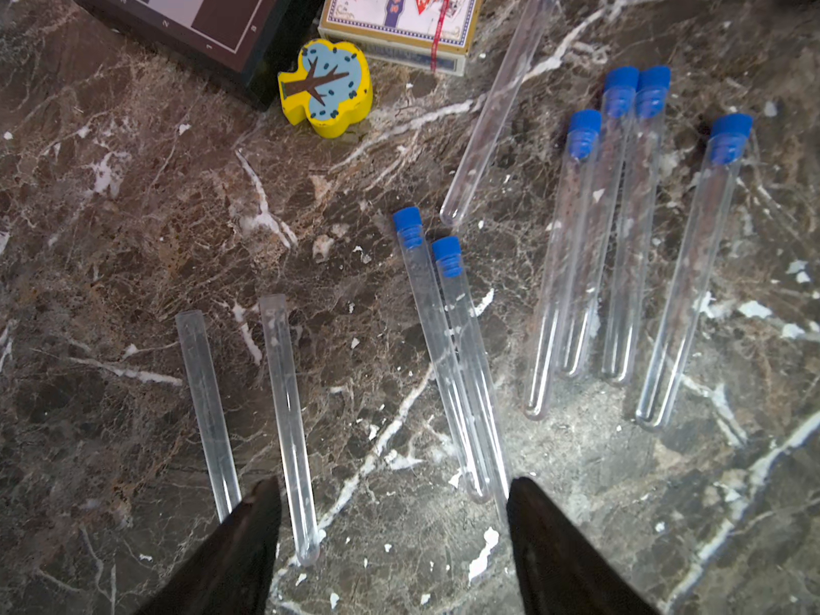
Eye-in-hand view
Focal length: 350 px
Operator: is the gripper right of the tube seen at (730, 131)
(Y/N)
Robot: N
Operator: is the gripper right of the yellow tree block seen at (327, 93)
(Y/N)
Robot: Y
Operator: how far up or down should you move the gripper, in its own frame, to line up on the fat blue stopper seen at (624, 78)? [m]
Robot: Move 0.103 metres up.
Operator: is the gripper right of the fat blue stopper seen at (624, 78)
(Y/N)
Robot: N
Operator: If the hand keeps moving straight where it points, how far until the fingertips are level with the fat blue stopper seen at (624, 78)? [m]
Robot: That'd be 0.152 metres.
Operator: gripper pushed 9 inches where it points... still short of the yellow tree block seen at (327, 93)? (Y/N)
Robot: N
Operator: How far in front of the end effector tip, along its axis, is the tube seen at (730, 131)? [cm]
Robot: 13.2 centimetres ahead.
